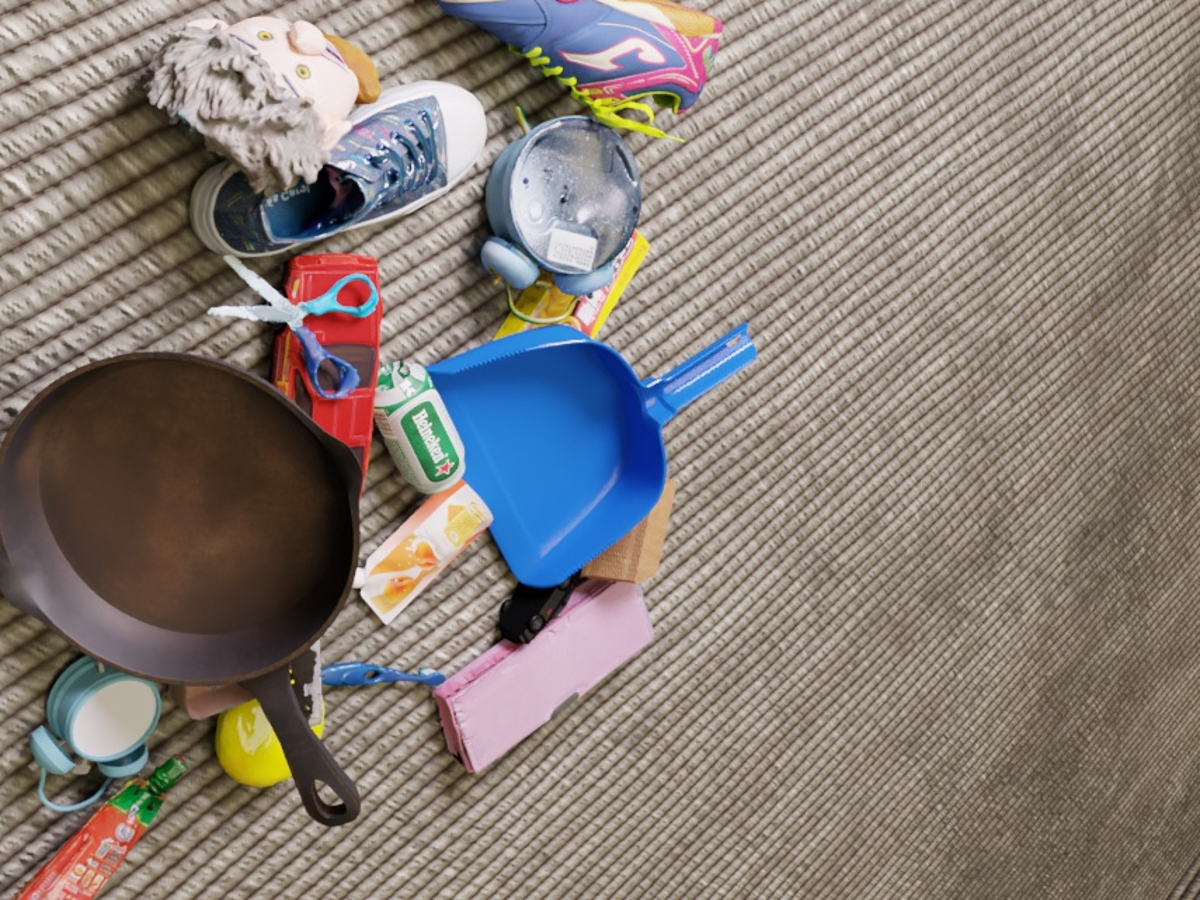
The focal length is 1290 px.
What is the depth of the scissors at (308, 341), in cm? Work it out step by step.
Opposite edges: (223, 258), (378, 293)
Physical size across the view ≈ 10.5 cm
Apparent size = √((378 - 223)² + (293 - 258)²) = 159 px
Distance = focal length · physical size / apparent size = 1290 · 10.5 / 159 = 85.2 cm
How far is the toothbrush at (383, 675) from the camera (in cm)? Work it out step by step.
Opposite edges: (321, 674), (442, 673)
Physical size across the view ≈ 9.9 cm
Apparent size = √((442 - 321)² + (674 - 673)²) = 121 px
Distance = focal length · physical size / apparent size = 1290 · 9.9 / 121 = 105.5 cm
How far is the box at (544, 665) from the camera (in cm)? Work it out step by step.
Opposite edges: (446, 739), (642, 592)
Physical size across the view ≈ 22.0 cm
Apparent size = √((642 - 446)² + (739 - 592)²) = 245 px
Distance = focal length · physical size / apparent size = 1290 · 22.0 / 245 = 115.8 cm
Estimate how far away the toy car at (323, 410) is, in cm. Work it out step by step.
Opposite edges: (379, 272), (362, 483)
Physical size across the view ≈ 15.0 cm
Apparent size = √((379 - 362)² + (483 - 272)²) = 212 px
Distance = focal length · physical size / apparent size = 1290 · 15.0 / 212 = 91.3 cm
